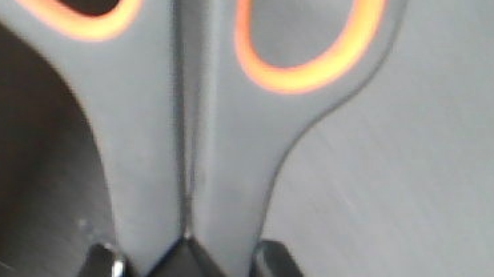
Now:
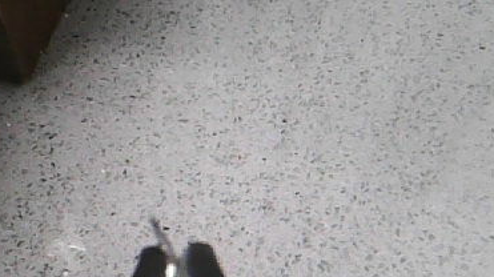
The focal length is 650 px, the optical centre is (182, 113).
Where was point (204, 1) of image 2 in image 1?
hidden
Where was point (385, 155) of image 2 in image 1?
out of view
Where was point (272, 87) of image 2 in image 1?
out of view
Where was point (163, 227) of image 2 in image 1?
out of view
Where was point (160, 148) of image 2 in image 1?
out of view
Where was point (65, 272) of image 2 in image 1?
out of view
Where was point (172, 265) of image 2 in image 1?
on the gripper
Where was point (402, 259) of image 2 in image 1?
out of view
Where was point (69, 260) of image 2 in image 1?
out of view
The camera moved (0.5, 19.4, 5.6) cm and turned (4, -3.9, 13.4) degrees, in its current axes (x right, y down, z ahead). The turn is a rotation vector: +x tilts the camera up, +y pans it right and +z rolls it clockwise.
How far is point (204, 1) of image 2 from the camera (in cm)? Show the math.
In image 1: hidden, so can't triangulate
Depth by eye ≈ 35.0 cm
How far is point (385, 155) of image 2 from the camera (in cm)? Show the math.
In image 1: out of view, so can't triangulate
Depth by eye ≈ 29.3 cm
